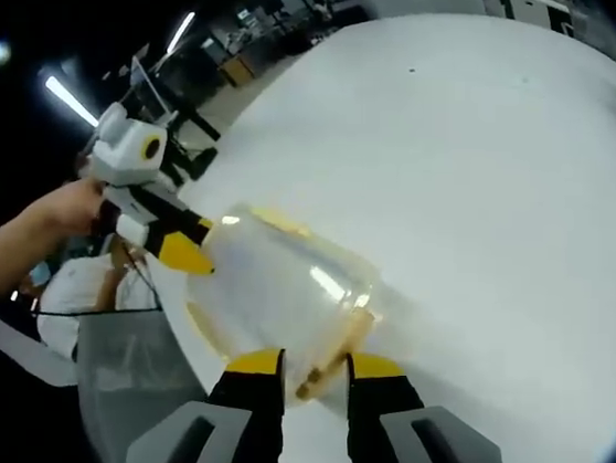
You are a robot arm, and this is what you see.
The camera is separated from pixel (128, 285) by 66 cm.
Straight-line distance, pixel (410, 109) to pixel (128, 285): 96 cm.
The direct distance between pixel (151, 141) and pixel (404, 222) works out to 26 cm.
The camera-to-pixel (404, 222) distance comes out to 21 cm.
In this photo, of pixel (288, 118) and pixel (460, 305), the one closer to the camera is pixel (460, 305).
